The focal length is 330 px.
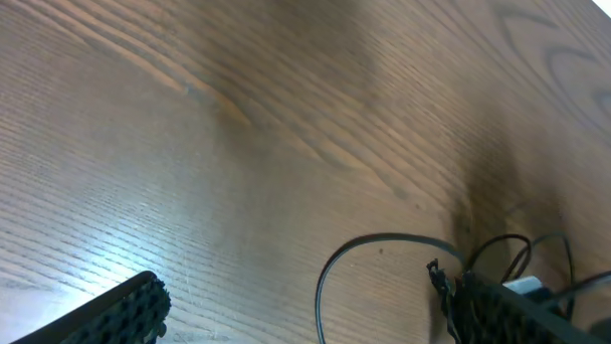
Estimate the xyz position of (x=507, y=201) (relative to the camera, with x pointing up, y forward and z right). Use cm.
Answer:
(-3.6, 38.6, 24.5)

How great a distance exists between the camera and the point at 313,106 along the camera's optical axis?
30.6 centimetres

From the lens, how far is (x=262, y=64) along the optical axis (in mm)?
291

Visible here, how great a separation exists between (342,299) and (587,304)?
1.235 ft

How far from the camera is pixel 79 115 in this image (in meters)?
0.249

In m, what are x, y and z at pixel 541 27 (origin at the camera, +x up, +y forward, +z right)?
(0.177, 0.393, 0.290)

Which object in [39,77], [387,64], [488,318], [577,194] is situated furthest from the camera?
[577,194]

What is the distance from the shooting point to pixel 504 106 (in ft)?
1.245

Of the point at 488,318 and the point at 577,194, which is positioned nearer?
the point at 488,318

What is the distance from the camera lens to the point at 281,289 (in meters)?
0.303

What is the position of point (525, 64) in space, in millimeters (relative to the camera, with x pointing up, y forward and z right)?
(130, 387, 266)

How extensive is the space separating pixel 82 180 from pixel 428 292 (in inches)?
13.66

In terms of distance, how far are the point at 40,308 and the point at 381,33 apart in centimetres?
37.4

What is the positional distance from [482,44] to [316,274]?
1.031 ft

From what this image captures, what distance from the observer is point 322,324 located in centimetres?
31.7

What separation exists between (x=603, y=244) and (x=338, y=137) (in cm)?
43.0

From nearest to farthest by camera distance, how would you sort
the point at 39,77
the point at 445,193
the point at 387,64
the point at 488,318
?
the point at 488,318
the point at 39,77
the point at 387,64
the point at 445,193

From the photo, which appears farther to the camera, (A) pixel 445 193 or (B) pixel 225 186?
(A) pixel 445 193

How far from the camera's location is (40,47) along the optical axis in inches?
9.47

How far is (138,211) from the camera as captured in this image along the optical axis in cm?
26.4

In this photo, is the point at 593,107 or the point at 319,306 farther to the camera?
the point at 593,107

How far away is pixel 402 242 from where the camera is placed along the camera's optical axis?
1.121ft

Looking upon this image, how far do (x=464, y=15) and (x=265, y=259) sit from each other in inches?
13.21
